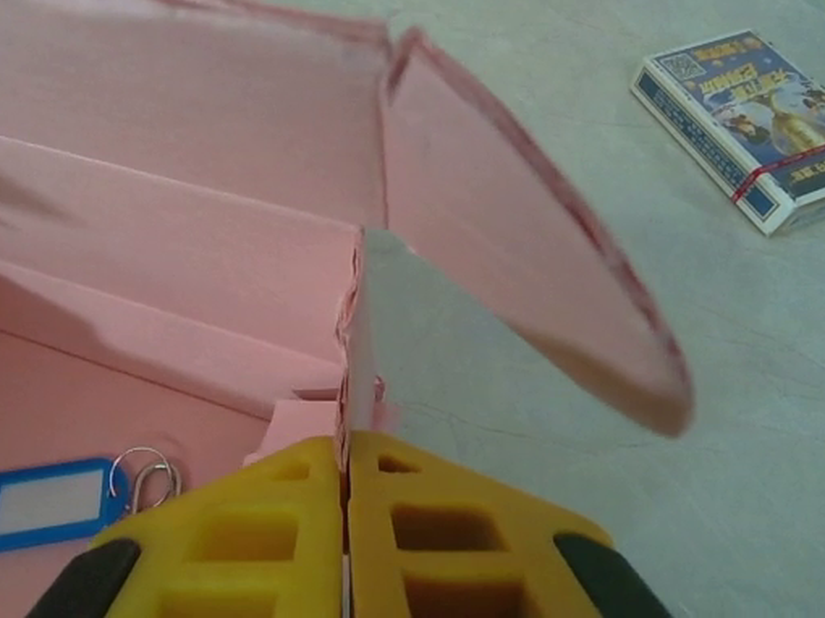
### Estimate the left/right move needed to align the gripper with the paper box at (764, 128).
right 16.7 cm

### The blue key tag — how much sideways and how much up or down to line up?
left 8.3 cm, down 7.8 cm

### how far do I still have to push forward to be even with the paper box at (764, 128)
17.3 cm

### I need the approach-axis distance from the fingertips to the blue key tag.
6.0 cm

